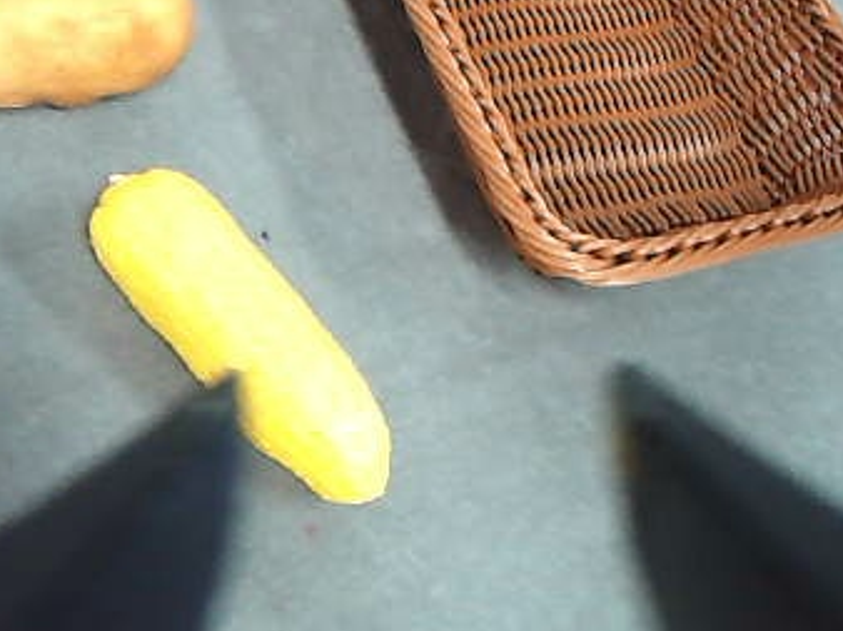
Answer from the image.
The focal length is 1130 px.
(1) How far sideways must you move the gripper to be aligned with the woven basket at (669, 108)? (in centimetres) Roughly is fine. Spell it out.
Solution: eleven centimetres to the right
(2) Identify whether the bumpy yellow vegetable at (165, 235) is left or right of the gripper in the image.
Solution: left
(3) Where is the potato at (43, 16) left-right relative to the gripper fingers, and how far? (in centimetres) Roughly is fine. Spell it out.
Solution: thirteen centimetres to the left
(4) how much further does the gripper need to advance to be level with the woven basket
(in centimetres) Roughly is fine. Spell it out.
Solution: thirty-seven centimetres
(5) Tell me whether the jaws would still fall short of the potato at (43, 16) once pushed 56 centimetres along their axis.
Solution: no
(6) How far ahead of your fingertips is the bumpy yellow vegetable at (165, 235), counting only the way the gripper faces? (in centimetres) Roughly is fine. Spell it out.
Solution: twenty-two centimetres
